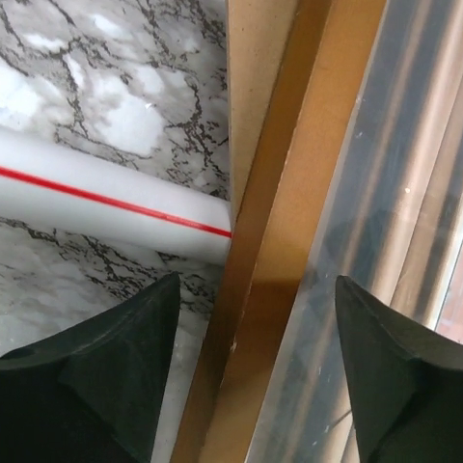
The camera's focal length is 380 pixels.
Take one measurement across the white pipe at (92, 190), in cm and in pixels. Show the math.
Actual size: about 2.4 cm
Edges: (78, 233), (102, 160)
Apparent size = sqrt((102 - 78)^2 + (233 - 160)^2) = 77 px
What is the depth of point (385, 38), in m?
0.150
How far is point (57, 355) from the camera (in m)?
0.074
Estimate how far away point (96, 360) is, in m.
0.076
